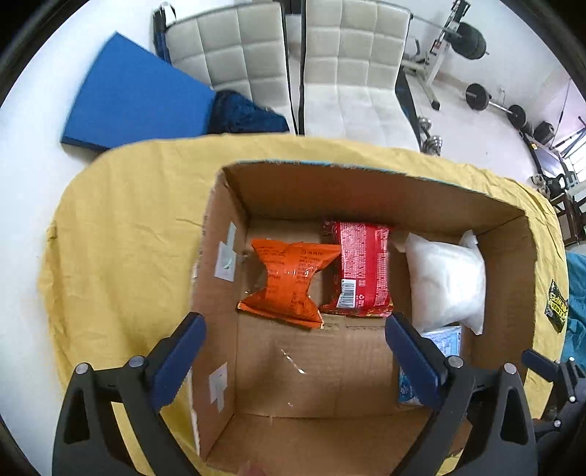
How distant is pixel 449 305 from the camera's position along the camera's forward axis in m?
0.175

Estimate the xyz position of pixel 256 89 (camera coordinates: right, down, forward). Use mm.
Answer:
(-126, -533, 607)

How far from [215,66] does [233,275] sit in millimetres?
689

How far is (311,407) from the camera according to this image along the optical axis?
8.11 inches

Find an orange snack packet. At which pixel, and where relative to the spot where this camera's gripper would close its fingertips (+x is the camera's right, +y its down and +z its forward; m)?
(289, 282), offset (-0.004, -0.008, 0.054)

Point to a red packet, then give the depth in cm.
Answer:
(362, 269), 20.8 cm

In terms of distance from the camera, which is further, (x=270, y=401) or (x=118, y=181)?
(x=118, y=181)

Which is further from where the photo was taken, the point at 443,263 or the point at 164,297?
the point at 164,297

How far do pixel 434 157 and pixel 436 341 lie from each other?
0.868ft

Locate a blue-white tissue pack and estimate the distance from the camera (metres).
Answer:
[444, 340], 0.185 metres

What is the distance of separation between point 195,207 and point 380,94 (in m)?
0.853

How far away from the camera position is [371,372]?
0.216 m

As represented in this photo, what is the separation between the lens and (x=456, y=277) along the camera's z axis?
0.591ft

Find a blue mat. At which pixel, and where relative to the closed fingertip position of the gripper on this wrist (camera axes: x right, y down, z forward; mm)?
[135, 95], offset (-353, -376, 186)

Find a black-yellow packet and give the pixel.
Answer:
(556, 305)

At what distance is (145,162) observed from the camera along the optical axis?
11.00 inches

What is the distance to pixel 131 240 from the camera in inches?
9.68

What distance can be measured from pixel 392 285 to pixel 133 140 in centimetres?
55.2

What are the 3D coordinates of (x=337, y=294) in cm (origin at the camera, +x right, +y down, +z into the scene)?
(4.1, 4.3, 20.8)

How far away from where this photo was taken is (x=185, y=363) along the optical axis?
0.272 ft

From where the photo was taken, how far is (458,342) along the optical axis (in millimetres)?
183

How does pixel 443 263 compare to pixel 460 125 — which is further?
pixel 460 125

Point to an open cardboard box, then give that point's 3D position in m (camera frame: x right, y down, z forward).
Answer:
(216,293), at (-0.062, 0.035, 0.172)
